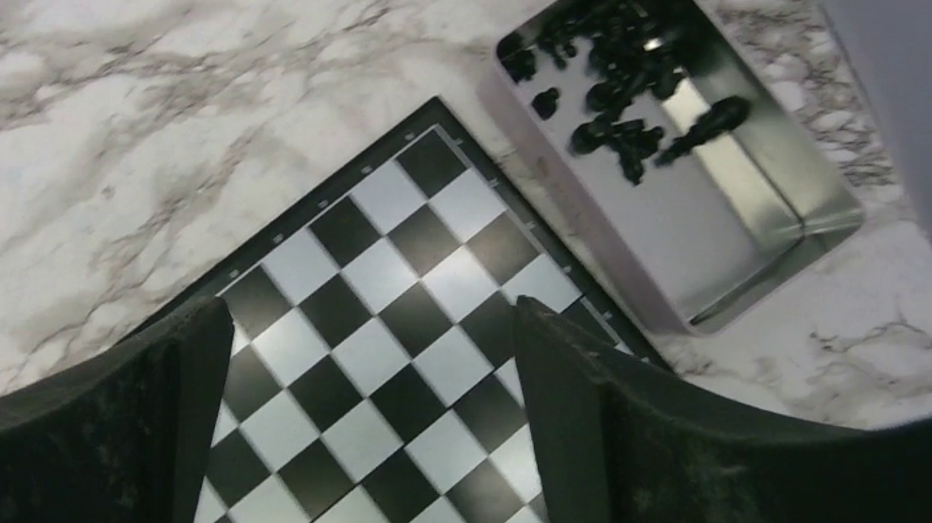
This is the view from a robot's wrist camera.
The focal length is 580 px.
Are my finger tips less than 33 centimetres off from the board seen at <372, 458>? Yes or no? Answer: Yes
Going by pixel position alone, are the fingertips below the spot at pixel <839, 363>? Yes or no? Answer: No
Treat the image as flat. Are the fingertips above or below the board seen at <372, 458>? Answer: Above
